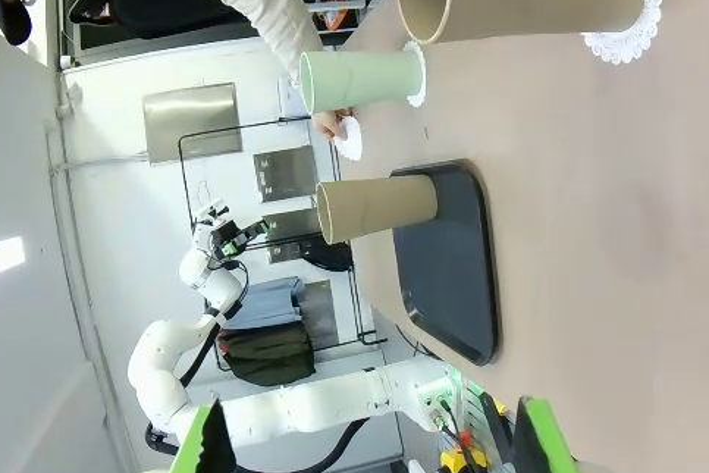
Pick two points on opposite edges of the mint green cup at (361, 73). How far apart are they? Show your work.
True size ≈ 6.9 cm
Opposite edges: (359, 53), (364, 103)
Apparent size = √((364 - 359)² + (103 - 53)²) = 50 px
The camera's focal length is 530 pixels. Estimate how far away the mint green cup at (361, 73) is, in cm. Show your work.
Distance = focal length × true size / apparent size = 530 × 6.9 / 50 = 73.1 cm
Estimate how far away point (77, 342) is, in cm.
390.7
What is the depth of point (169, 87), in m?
4.227
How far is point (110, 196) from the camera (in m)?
4.230
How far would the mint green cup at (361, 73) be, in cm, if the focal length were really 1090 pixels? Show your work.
Distance = focal length × true size / apparent size = 1090 × 6.9 / 50 = 150.4 cm
